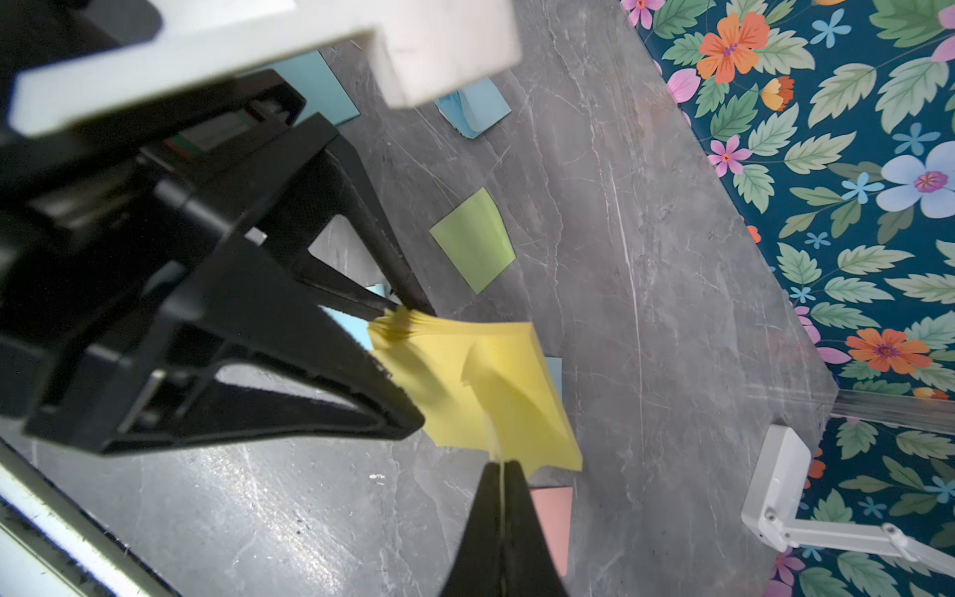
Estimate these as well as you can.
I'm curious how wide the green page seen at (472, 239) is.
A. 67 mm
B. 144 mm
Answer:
A. 67 mm
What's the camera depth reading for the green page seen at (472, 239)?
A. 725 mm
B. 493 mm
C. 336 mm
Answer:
C. 336 mm
